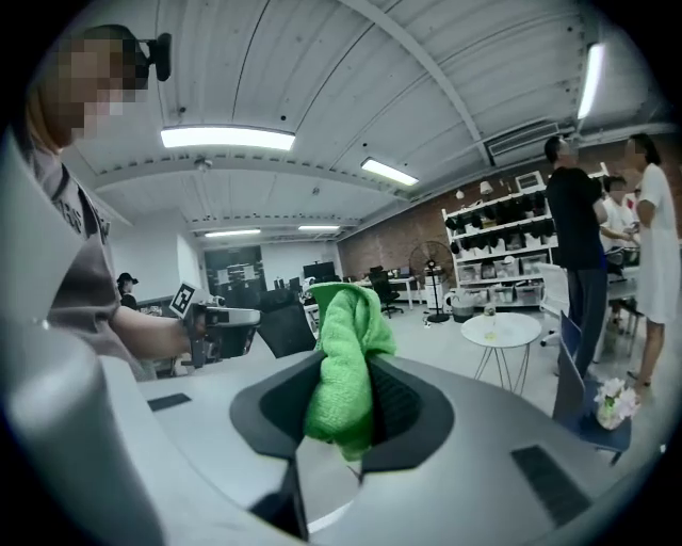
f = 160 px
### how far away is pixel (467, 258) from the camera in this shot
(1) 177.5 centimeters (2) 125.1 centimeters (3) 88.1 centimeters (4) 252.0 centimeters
(4)

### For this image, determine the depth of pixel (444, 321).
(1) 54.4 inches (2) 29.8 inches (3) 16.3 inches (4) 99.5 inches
(4)

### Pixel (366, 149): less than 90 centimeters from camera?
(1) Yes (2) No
(2)

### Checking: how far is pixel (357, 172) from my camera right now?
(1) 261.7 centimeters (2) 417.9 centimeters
(1)

